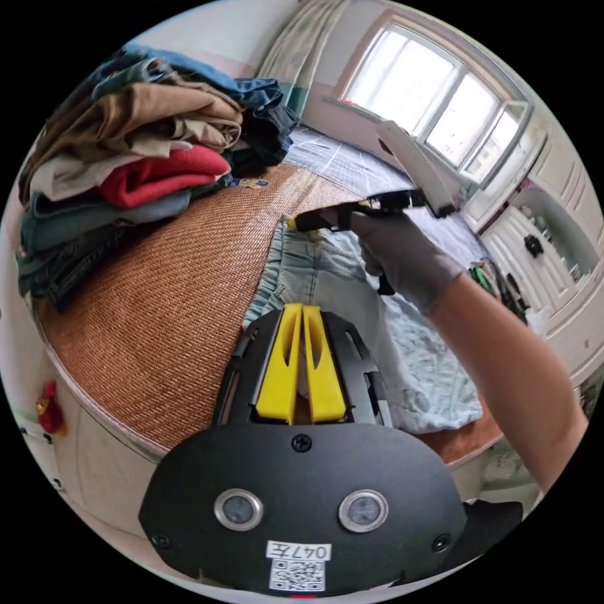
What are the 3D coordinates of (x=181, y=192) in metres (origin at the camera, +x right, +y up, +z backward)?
(-0.519, 0.488, -0.533)

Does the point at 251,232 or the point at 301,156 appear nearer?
the point at 251,232

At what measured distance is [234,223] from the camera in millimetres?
711

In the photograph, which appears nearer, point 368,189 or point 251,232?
point 251,232

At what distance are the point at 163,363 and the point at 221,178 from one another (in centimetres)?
96.2

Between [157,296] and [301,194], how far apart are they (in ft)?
3.608

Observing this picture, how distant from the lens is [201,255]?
56.8 cm

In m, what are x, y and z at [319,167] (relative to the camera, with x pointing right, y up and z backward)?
(0.165, 1.653, -1.672)

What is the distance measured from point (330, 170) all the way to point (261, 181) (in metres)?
1.200

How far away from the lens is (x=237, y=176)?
0.999 metres

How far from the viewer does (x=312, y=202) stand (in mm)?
1099

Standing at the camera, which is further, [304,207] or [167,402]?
[304,207]

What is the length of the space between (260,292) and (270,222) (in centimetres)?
43.0

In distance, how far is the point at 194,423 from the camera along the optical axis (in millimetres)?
354

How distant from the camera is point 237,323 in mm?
522

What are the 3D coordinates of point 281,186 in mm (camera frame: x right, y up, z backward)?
(-168, 853, -1057)

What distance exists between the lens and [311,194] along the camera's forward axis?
3.833 feet

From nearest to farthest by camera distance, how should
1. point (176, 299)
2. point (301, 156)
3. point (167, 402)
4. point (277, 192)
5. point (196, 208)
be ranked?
point (167, 402) → point (176, 299) → point (196, 208) → point (277, 192) → point (301, 156)

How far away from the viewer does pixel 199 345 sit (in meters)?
0.445

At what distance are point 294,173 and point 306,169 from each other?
0.903ft

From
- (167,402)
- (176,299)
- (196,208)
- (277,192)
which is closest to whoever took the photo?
(167,402)

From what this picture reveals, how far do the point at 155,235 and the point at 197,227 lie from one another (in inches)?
7.30

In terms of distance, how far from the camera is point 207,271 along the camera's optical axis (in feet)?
1.810
